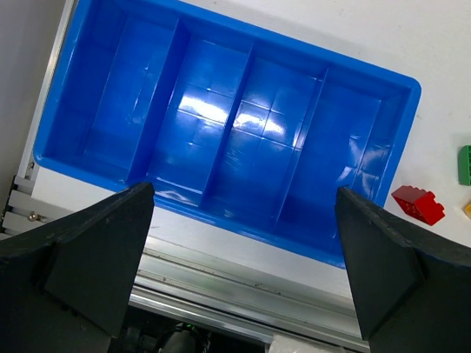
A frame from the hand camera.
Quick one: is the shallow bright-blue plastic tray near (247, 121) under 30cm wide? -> Yep
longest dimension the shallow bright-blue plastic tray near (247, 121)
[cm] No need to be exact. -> It's about 35cm long.
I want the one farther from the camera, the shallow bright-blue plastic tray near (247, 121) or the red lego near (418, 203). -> I think the shallow bright-blue plastic tray.
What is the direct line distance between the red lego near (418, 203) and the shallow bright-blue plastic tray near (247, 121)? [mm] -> I'd say 210mm.
